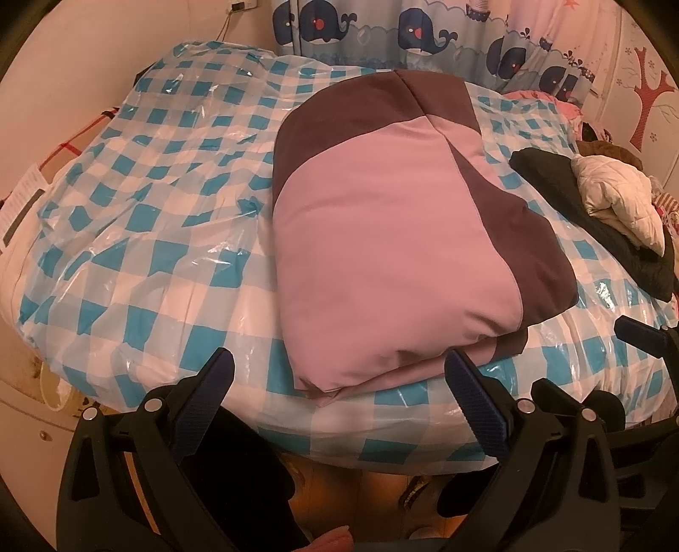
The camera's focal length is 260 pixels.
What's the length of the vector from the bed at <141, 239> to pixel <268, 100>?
Roughly 60.7 cm

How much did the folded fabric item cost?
I can't tell its price from the photo.

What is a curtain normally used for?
It is normally used to block light or give privacy.

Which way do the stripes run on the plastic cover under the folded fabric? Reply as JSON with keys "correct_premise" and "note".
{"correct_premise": false, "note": "The plastic cover is checkered, not striped."}

